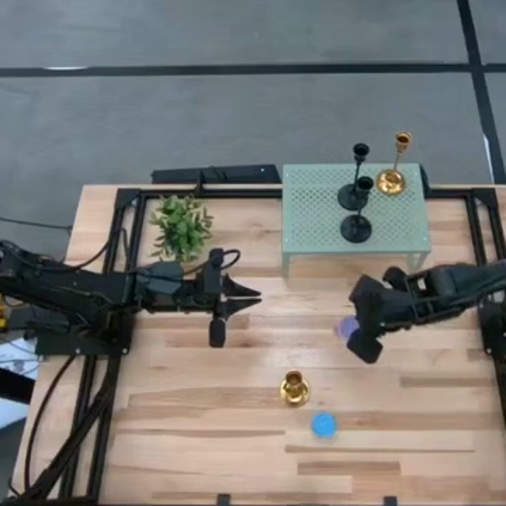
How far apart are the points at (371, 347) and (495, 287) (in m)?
0.237
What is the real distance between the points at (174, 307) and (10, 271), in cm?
26.5
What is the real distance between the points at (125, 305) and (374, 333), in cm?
44.7
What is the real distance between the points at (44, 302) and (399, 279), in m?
0.669
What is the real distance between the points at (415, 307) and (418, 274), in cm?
5.2
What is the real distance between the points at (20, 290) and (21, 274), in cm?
9.2
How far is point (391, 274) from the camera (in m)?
0.849
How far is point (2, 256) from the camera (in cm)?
71.9
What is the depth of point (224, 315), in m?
0.807
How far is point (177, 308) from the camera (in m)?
0.812
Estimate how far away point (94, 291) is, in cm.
78.0
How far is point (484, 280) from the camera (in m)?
0.667
